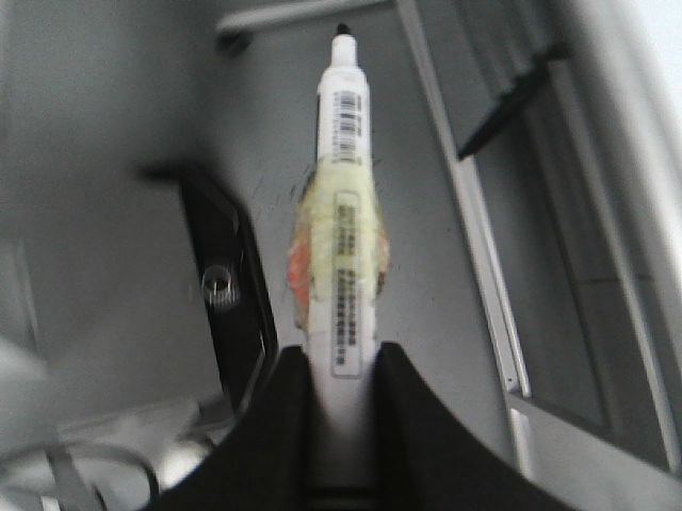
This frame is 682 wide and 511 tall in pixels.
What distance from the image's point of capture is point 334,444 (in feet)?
0.308

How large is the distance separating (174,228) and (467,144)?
1.628 ft

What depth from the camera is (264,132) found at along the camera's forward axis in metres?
1.090

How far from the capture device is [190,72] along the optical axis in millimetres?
1104

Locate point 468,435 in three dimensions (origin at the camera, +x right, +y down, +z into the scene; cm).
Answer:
(1.8, 2.9, 7.8)

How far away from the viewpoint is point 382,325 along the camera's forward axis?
41.22 inches

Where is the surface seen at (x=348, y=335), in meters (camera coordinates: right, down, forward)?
(0.001, 0.018, 0.103)

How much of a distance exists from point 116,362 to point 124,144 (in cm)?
59.0

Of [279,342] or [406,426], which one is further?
[279,342]

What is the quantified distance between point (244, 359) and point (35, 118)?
2.197ft

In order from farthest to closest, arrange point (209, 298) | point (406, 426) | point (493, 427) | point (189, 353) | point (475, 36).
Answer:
point (493, 427), point (209, 298), point (189, 353), point (475, 36), point (406, 426)

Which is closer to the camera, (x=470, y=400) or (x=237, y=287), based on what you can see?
(x=237, y=287)

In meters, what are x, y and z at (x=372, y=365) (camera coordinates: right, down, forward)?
(0.005, 0.024, 0.102)

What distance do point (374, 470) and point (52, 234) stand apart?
610mm

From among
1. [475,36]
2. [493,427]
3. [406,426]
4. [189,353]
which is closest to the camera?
[406,426]

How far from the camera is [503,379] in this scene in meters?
0.661

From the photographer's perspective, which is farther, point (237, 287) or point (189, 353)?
point (237, 287)

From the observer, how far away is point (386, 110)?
1.094 metres

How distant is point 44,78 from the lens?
1094 millimetres

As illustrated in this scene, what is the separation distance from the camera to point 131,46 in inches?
43.70

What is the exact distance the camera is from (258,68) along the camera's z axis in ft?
3.636

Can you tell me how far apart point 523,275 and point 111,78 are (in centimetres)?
94.1

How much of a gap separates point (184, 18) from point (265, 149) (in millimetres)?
337
